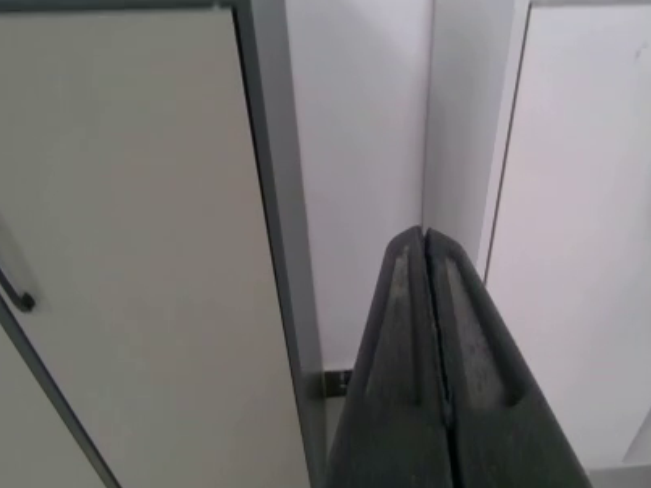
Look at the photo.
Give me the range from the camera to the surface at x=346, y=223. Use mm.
753
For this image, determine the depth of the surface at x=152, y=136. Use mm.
390
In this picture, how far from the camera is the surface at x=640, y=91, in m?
0.370
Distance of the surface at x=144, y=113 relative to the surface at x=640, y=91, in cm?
35.4
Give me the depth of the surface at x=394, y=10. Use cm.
58.1
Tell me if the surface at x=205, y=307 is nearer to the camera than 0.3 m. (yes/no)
no
